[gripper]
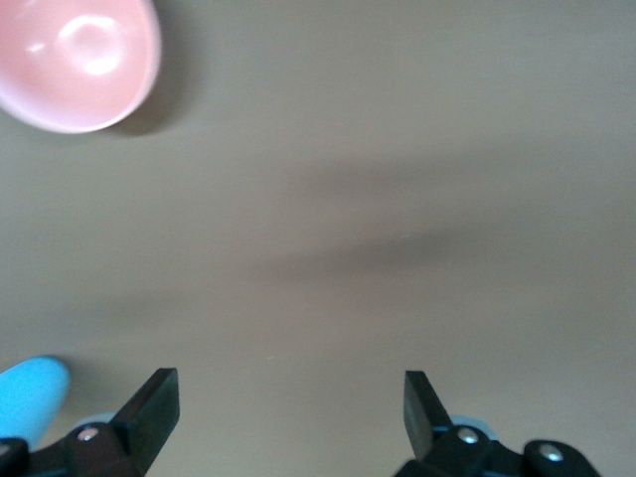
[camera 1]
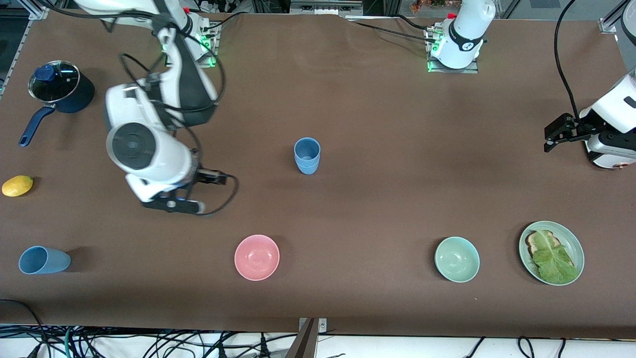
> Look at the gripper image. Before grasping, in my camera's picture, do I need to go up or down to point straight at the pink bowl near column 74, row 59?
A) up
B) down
A) up
